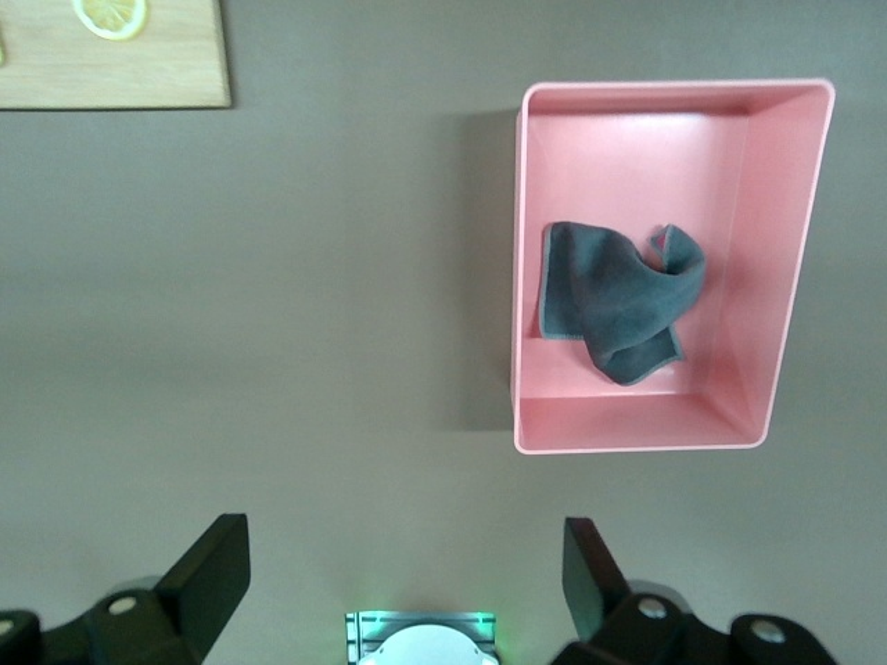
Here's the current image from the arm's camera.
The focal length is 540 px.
In the camera picture, the vertical way to aim at the cloth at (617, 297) is up.
To bring the tool in line with the cloth, nudge it right.
